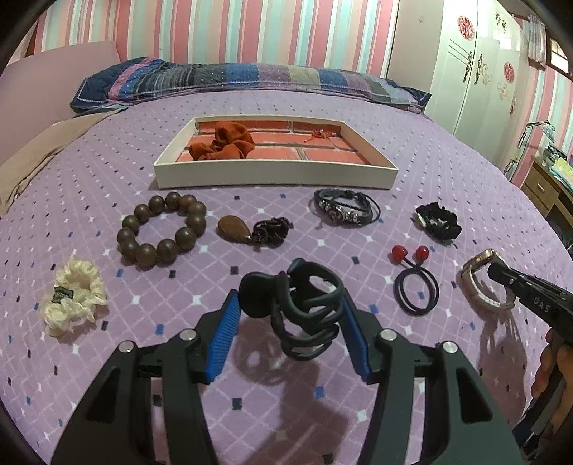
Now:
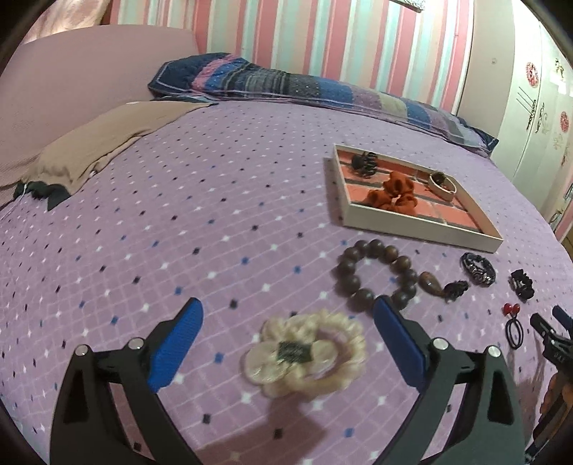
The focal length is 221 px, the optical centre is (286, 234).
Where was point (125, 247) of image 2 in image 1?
[19, 243]
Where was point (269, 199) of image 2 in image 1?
[110, 181]
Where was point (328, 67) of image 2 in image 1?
[244, 51]
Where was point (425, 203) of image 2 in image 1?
[287, 150]
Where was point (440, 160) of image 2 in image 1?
[345, 113]
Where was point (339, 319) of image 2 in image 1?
[80, 264]
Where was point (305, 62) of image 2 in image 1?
[220, 50]
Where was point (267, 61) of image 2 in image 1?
[184, 57]
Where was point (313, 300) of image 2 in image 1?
[99, 256]
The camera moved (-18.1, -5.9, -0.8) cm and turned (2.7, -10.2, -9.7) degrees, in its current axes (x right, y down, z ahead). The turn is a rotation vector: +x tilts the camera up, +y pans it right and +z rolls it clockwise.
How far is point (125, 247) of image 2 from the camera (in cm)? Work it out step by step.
In image 1: (19, 243)
Lens distortion: too large to triangulate
Estimated depth ~ 21.0 cm
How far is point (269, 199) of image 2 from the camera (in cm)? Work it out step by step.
In image 1: (110, 181)
Lens distortion: too large to triangulate
Estimated depth ~ 30.6 cm
